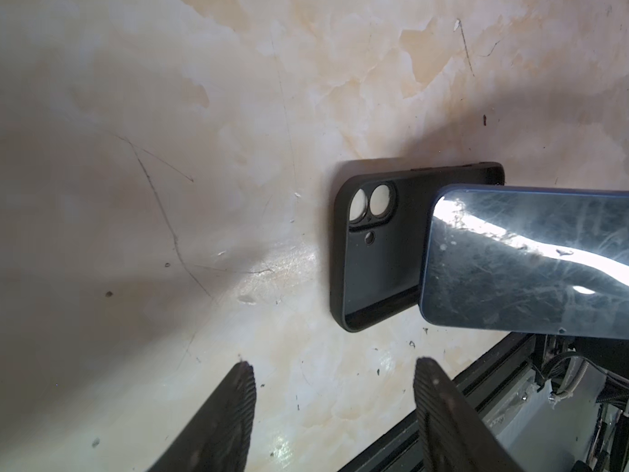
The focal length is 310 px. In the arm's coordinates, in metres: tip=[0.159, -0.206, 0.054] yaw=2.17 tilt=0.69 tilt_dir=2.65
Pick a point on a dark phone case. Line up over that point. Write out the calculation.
Dark phone case: at (377, 270)
Going straight down, the gripper lands at: (264, 319)
Offset right in the image ≈ 0.065 m
Offset up in the image ≈ 0.006 m
Image right, in the arm's axes = (cos(yaw), sin(yaw)) = (cos(2.17), sin(2.17)) = (-0.564, 0.826)
Image up, in the arm's axes = (-sin(yaw), cos(yaw)) = (-0.826, -0.564)
Move = offset right × image right + offset up × image up = 0.065 × (-0.564, 0.826) + 0.006 × (-0.826, -0.564) = (-0.042, 0.050) m
Goal = tip + move = (0.159, -0.206) + (-0.042, 0.050) = (0.117, -0.156) m
Distance to move = √((-0.042)² + 0.050²) = 0.065 m
Lined up before moving (within 0.02 m)? 0.065 ≥ 0.02, so no
